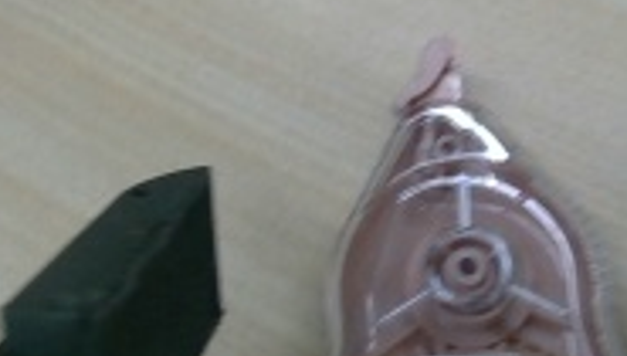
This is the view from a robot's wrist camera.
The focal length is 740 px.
[request] How far apart are point (238, 327) and point (252, 18) in real space, point to point?
[reply] 59 millimetres
[request] Is it point (296, 96) or point (425, 330) that's closer to the camera?
[reply] point (425, 330)
[request] Pick the nearer of point (252, 18) and point (238, 327).
[reply] point (238, 327)
[request] From the camera, how far is point (516, 106)?
[reply] 127 millimetres
[request] What distance is point (235, 320) from the camera at?
[reply] 123 millimetres
[request] Estimate depth: point (198, 93).
[reply] 141 millimetres
